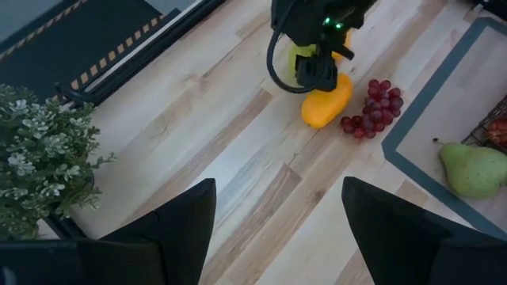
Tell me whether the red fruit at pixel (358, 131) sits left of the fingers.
no
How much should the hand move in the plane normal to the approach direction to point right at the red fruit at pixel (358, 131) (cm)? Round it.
right 16 cm, down 7 cm
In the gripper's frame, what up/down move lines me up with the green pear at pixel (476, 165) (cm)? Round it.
down 10 cm
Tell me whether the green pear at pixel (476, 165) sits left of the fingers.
no
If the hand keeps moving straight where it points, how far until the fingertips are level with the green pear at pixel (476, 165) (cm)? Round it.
24 cm
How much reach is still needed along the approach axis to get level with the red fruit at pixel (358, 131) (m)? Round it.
0.31 m
